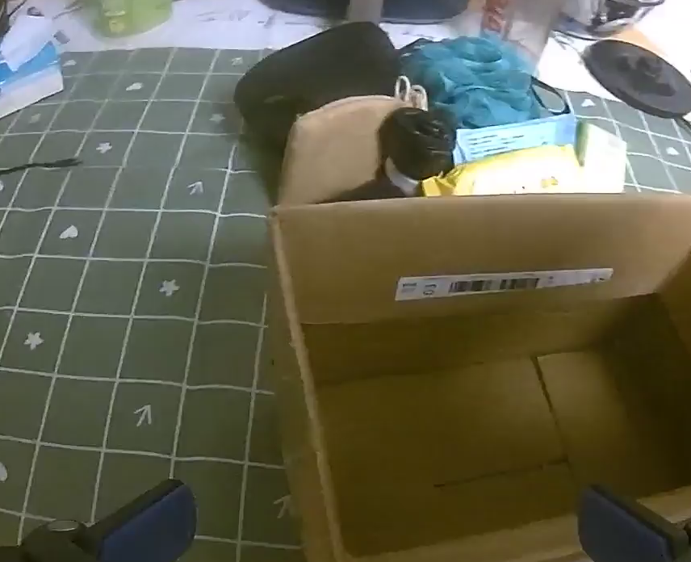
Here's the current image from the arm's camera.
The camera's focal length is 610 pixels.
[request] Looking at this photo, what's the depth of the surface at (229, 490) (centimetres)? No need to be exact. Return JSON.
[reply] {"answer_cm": 33}
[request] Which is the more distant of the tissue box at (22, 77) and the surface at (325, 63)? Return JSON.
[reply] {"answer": "tissue box at (22, 77)"}
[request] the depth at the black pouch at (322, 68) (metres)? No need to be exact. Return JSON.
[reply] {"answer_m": 0.41}
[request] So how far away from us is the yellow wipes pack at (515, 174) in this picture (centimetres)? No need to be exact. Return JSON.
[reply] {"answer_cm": 42}
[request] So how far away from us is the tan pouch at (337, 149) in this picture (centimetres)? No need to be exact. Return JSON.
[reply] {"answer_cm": 41}
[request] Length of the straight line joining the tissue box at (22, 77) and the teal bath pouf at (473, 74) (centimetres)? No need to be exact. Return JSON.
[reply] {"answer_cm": 41}
